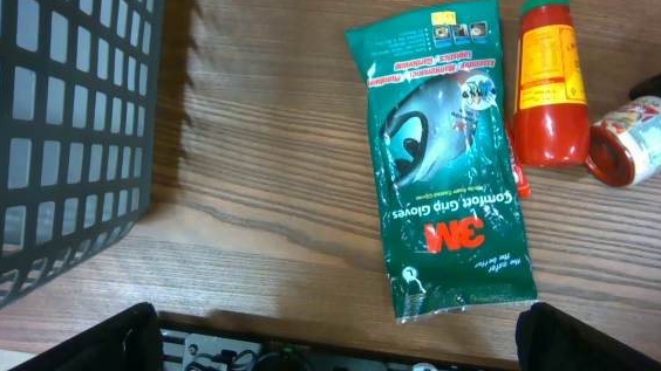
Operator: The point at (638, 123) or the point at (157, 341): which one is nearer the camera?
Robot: point at (157, 341)
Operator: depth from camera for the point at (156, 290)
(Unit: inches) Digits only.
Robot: 15.7
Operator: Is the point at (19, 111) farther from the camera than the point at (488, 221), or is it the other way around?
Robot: point at (488, 221)
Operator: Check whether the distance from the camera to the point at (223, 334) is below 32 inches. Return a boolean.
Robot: True
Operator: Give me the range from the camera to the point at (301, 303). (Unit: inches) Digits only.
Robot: 15.4
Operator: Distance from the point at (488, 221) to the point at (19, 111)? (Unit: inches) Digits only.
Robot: 14.0
